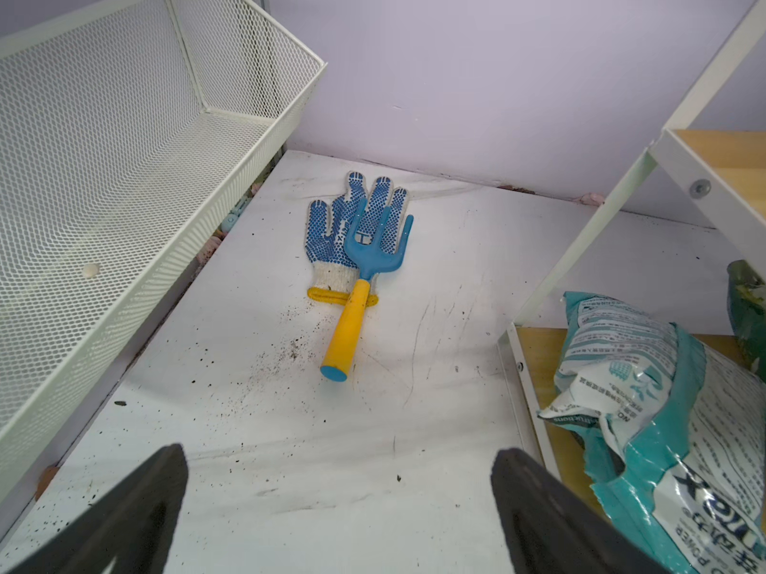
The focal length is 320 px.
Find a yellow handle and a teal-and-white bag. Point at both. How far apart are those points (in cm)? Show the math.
Yellow handle: pixel (351, 319), depth ≈ 31.2 cm
Teal-and-white bag: pixel (667, 398), depth ≈ 17.1 cm
Difference across the image ≈ 16.7 cm
Depth difference = 31.2 - 17.1 = 14.1 cm
Distance = √(difference across the image² + depth difference²) = √(16.7² + 14.1²) = 21.9 cm
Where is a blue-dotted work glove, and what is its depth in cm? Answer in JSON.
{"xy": [330, 234], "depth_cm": 40.4}
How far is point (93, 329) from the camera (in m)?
0.12
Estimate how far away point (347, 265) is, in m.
0.37
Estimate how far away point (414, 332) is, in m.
0.33
